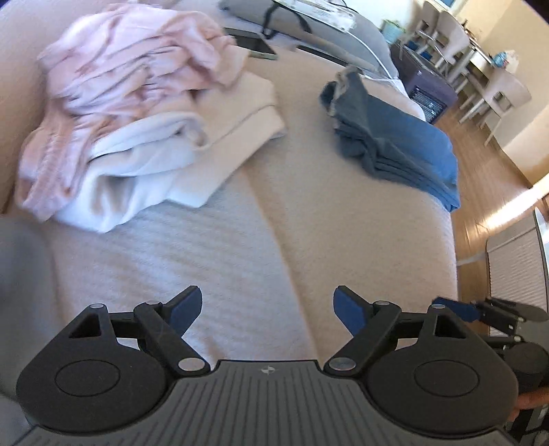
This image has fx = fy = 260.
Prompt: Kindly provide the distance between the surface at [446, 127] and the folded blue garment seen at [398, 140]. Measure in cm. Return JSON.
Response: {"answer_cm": 206.3}

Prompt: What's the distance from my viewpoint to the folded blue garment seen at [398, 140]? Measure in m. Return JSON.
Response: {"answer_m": 0.315}

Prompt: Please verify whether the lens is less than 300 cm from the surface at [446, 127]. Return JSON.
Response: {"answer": true}

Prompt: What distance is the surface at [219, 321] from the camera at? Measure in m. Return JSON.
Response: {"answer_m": 0.195}

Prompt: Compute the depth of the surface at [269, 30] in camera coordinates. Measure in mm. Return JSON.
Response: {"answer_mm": 435}

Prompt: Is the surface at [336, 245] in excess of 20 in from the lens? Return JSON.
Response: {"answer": false}

